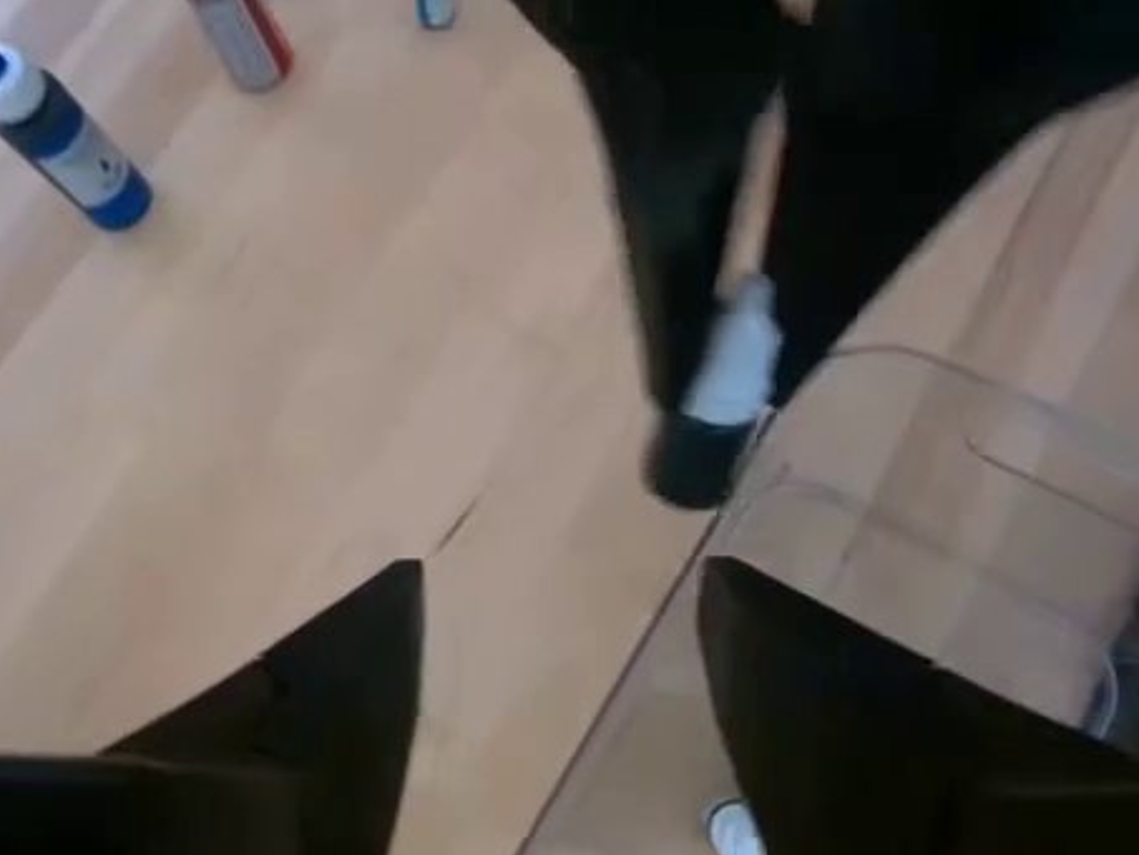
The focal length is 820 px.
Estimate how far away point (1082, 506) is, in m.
0.310
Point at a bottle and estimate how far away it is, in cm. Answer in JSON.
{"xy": [44, 126], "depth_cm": 33.8}
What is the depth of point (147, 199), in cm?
40.5
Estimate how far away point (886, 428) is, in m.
0.328
